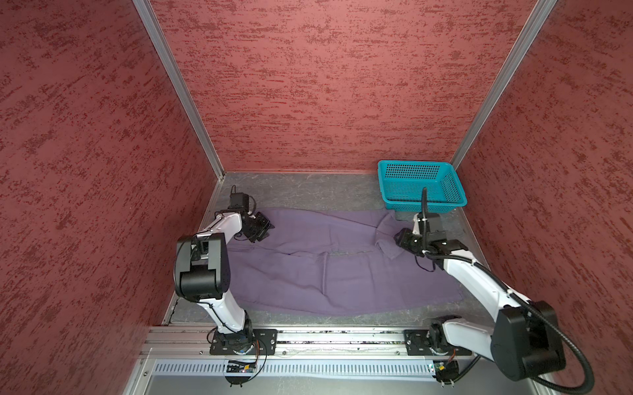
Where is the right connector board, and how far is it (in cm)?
(448, 370), 71.6 cm
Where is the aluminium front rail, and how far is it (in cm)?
(161, 342), 76.4 cm
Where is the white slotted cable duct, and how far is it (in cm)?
(159, 367), 71.5 cm
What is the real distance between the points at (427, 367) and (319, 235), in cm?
56.0
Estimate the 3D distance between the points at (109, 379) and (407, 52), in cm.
131.7
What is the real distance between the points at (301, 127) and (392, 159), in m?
0.48
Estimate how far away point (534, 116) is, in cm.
77.3
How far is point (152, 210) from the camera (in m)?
0.78
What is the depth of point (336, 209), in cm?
110.4
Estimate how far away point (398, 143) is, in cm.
112.3
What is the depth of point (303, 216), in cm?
105.9
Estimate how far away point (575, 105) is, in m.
0.65
